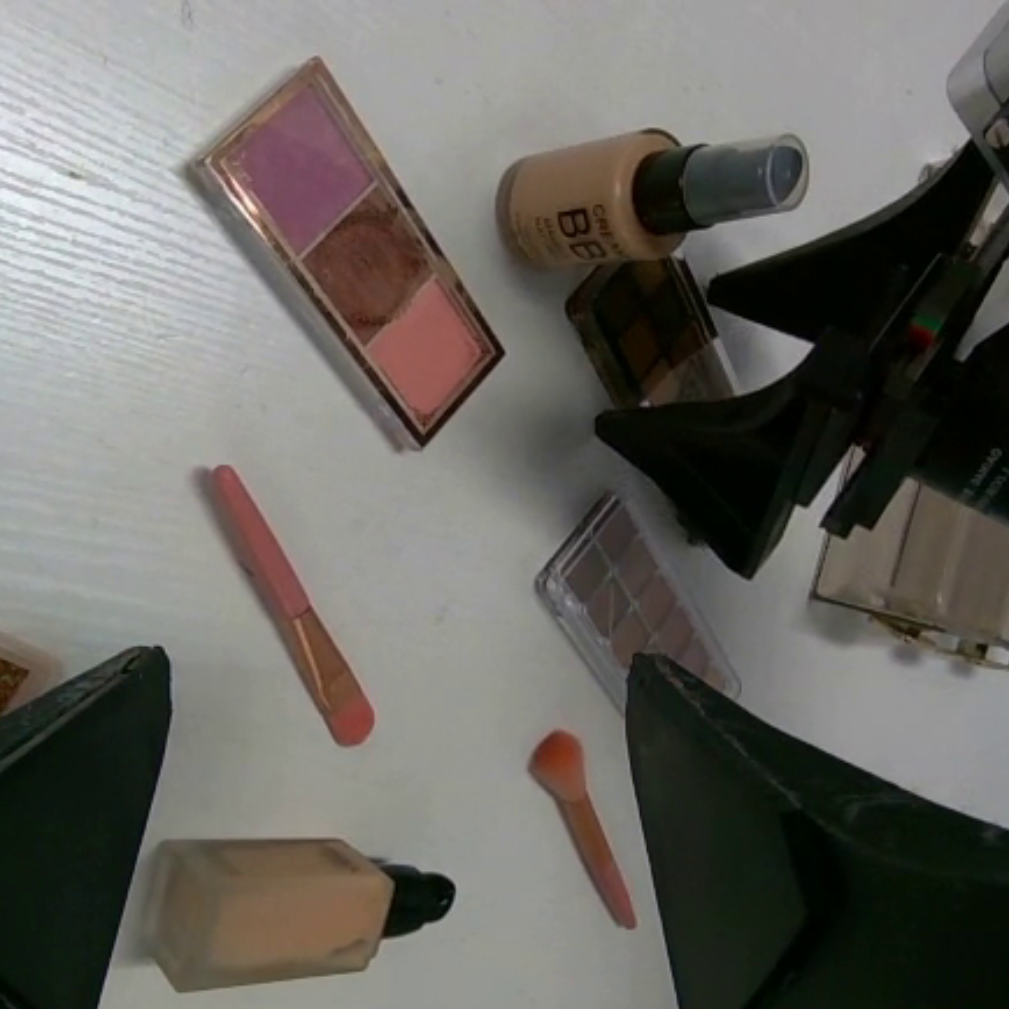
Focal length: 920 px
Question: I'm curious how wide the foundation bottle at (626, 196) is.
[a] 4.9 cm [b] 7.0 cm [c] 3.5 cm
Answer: c

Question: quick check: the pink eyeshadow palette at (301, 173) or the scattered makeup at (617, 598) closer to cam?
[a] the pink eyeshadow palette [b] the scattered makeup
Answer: a

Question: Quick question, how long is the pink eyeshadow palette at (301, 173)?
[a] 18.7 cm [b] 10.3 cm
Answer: b

